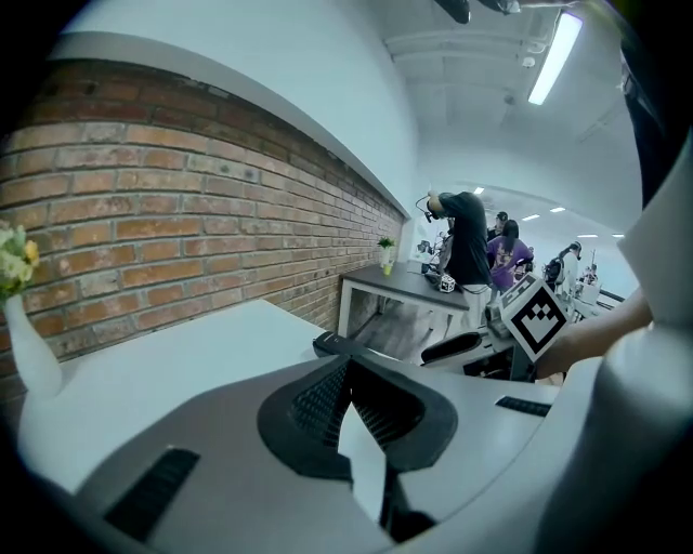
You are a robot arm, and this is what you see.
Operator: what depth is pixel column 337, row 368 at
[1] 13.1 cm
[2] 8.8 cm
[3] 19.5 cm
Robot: 2
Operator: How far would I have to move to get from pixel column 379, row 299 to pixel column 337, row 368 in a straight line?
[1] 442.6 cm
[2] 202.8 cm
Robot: 2
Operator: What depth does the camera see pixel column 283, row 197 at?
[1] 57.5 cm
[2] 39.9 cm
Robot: 1
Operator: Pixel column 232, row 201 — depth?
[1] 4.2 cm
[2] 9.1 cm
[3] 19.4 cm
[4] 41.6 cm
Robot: 4
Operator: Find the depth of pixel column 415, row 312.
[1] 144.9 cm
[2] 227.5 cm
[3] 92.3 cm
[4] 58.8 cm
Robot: 2
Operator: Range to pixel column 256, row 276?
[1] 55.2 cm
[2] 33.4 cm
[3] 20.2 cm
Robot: 1
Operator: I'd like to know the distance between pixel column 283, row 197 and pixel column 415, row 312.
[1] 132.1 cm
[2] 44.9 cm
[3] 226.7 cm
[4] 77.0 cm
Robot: 3
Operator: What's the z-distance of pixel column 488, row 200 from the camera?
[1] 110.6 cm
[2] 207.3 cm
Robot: 2
